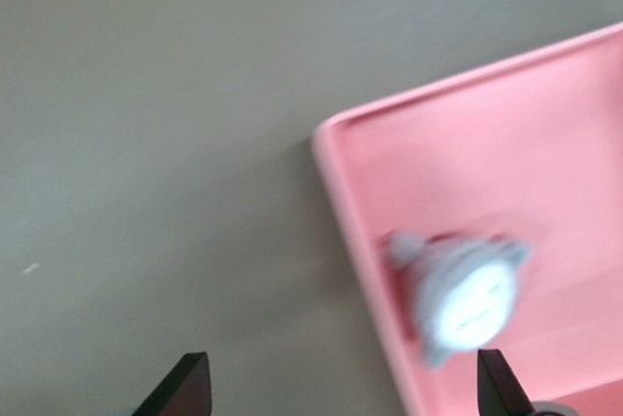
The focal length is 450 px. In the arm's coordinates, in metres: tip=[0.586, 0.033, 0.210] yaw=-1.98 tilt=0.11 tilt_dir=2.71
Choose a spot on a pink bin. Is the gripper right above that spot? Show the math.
Pink bin: pixel (590, 147)
Spot straight below the gripper: (354, 246)
Error right in the picture ~ 0.187 m
Error up in the picture ~ 0.047 m
Picture right, in the arm's axes = (cos(yaw), sin(yaw)) = (cos(-1.98), sin(-1.98)) = (-0.398, -0.917)
Picture up, in the arm's axes = (-sin(yaw), cos(yaw)) = (0.917, -0.398)
Move = error right * picture right + error up * picture up = 0.187 * (-0.398, -0.917) + 0.047 * (0.917, -0.398) = (-0.031, -0.190) m
New position = tip + move = (0.586, 0.033) + (-0.031, -0.190) = (0.555, -0.157) m
Length of the move = sqrt((-0.031)**2 + (-0.190)**2) = 0.193 m
Lined up (within 0.02 m)? 0.193 >= 0.02, so no
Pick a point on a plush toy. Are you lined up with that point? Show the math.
Plush toy: pixel (460, 279)
Spot straight below the gripper: (354, 246)
Error right in the picture ~ 0.071 m
Error up in the picture ~ -0.037 m
Picture right, in the arm's axes = (cos(yaw), sin(yaw)) = (cos(-1.98), sin(-1.98)) = (-0.398, -0.917)
Picture up, in the arm's axes = (-sin(yaw), cos(yaw)) = (0.917, -0.398)
Move = error right * picture right + error up * picture up = 0.071 * (-0.398, -0.917) + (-0.037) * (0.917, -0.398) = (-0.062, -0.050) m
New position = tip + move = (0.586, 0.033) + (-0.062, -0.050) = (0.524, -0.017) m
Length of the move = sqrt((-0.062)**2 + (-0.050)**2) = 0.080 m
Lined up (within 0.02 m)? 0.080 >= 0.02, so no
